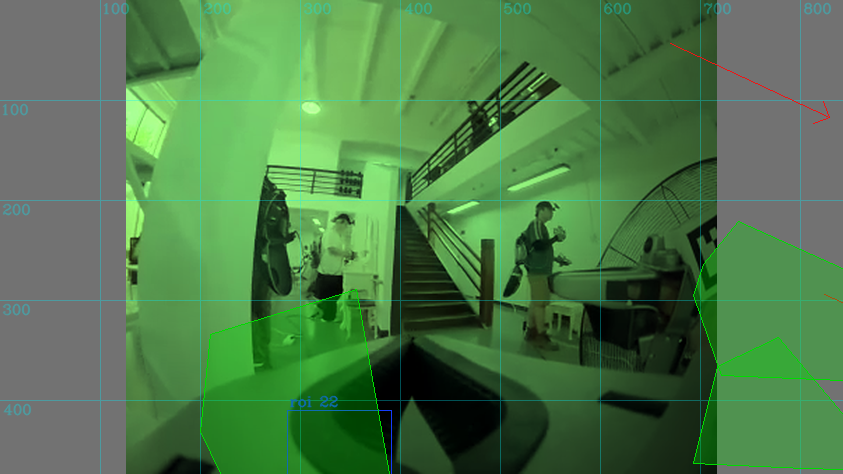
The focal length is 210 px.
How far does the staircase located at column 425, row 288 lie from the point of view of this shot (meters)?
3.35
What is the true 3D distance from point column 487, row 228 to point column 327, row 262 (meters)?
3.61
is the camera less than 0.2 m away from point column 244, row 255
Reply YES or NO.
NO.
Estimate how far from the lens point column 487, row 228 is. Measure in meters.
4.85
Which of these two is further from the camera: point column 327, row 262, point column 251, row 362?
point column 327, row 262
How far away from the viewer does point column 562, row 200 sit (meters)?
3.07
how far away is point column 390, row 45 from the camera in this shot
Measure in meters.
3.80
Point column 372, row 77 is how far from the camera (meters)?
4.73
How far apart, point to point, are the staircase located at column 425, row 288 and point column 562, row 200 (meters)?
2.68
